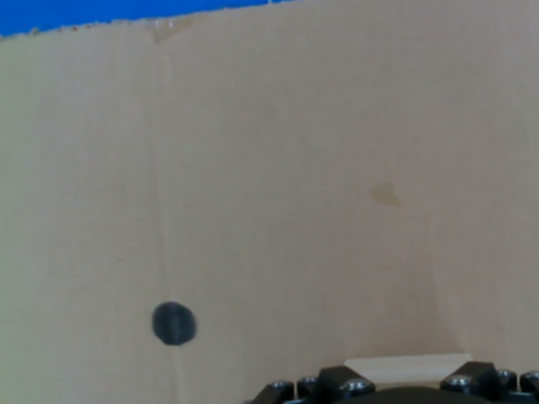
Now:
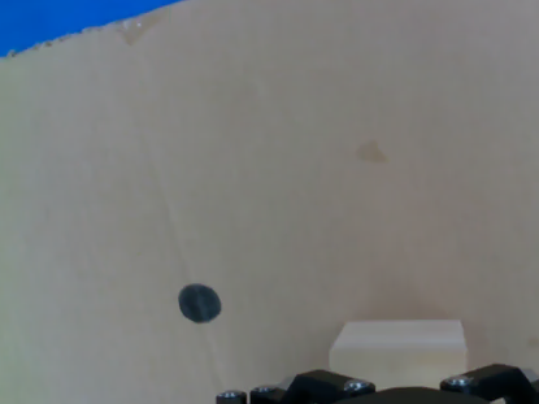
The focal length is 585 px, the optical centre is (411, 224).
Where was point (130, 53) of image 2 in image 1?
[156, 53]
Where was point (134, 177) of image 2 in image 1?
[131, 178]
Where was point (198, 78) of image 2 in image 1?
[220, 89]
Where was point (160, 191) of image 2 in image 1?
[155, 198]
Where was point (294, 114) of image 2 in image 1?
[313, 143]
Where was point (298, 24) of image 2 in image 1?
[334, 53]
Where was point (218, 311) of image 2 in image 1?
[193, 334]
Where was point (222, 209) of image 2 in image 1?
[217, 228]
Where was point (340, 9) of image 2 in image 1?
[380, 47]
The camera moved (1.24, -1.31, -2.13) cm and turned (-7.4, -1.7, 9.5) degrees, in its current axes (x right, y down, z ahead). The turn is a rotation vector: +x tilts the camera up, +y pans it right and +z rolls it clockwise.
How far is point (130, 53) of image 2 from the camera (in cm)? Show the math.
Match in image 1: (156, 53)
Lens distortion: small
With the camera's turn undone = (156, 53) rotated by (7.4, 1.7, -9.5) degrees = (134, 16)
Shift in y = 16 - 53 = -37 px
Pixels from centre = 16 - 224 = -208 px
Depth = (focal length * move down - pixels from centre * move ahead) / shift = (585 * (-1.31) - (-208) * (-2.13)) / (-37) = (-766.35 - 443.04) / (-37) = -1209.39 / (-37) = 32.7 cm
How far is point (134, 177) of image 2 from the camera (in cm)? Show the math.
Match in image 1: (131, 178)
Lens distortion: small
With the camera's turn undone = (131, 178) rotated by (7.4, 1.7, -9.5) degrees = (138, 148)
Shift in y = 148 - 177 = -29 px
Pixels from centre = 148 - 224 = -76 px
Depth = (focal length * move down - pixels from centre * move ahead) / shift = (585 * (-1.31) - (-76) * (-2.13)) / (-29) = (-766.35 - 161.88) / (-29) = -928.23 / (-29) = 32.0 cm
